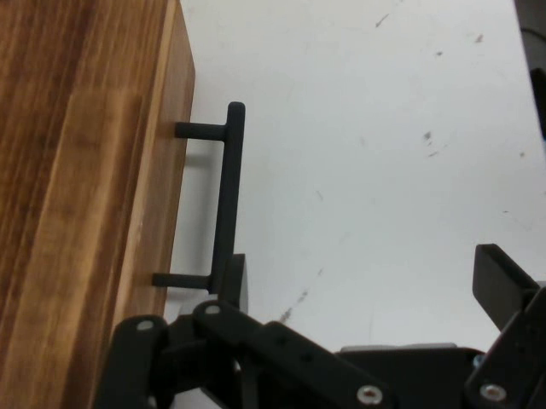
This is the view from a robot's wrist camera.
**Question:** How far from the camera would you say point (349, 129) is?
**Answer:** 0.489 m.

**Question:** the depth at the handle seen at (228, 196)?
**Answer:** 0.383 m.

**Question:** Need depth of the box seen at (82, 170) from the camera.
**Answer:** 0.323 m.

**Question:** Work out how far point (205, 327) is from the camera's viewpoint.
**Answer:** 0.129 m.

**Question:** Point (43, 314): less than 0.1 m from camera?
**Answer:** No.

**Question:** Please identify which of point (339, 66) and point (57, 254) is nearest the camera.
**Answer:** Point (57, 254).

**Question:** How far are the box seen at (82, 170) and the handle seen at (228, 196) from each other?
**Answer:** 0.105 m.

**Question:** is point (58, 170) further away than 0.18 m from cam
**Answer:** Yes.

